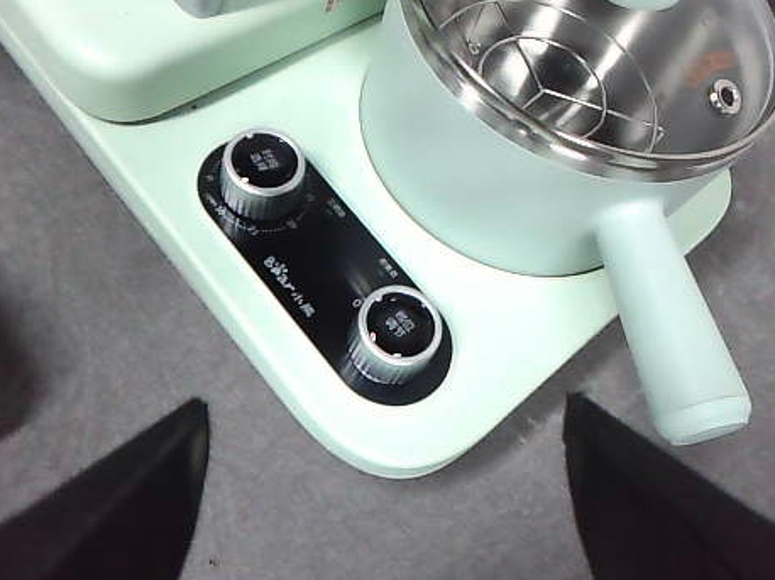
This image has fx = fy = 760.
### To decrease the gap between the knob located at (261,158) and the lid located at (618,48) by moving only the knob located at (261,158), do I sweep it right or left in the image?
right

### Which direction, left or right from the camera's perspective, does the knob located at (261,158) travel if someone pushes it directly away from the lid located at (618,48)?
left

